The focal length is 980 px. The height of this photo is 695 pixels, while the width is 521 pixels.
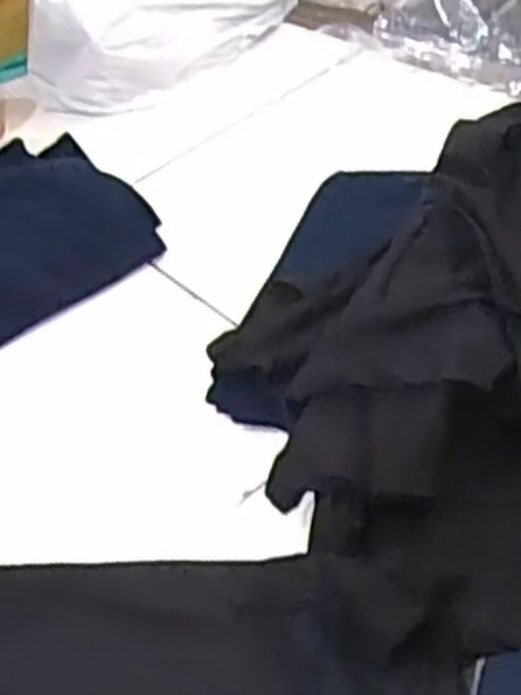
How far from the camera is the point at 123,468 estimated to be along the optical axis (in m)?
0.755

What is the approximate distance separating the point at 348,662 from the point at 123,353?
0.358m

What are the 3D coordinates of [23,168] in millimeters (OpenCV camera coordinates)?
(-259, -195, 1048)

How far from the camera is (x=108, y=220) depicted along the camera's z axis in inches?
36.19

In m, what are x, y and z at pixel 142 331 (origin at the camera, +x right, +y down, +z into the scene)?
(-0.100, -0.014, 0.831)

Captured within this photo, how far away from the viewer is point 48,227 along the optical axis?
951 mm

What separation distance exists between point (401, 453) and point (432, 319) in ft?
0.267

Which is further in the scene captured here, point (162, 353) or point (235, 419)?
point (162, 353)

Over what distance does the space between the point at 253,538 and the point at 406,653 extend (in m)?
0.148

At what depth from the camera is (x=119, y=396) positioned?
2.615 ft

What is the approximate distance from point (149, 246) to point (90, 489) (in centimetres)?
24.7

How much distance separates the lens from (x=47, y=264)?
92.7 cm

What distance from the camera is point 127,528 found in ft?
2.345

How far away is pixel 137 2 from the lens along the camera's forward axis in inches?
44.76

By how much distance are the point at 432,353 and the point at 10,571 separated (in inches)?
12.44

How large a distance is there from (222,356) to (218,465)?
79mm

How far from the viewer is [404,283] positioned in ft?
1.970

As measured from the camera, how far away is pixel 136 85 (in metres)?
1.137

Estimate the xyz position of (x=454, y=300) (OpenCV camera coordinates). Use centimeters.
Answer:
(11.7, -2.9, 59.0)

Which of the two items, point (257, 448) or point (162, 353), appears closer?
point (257, 448)
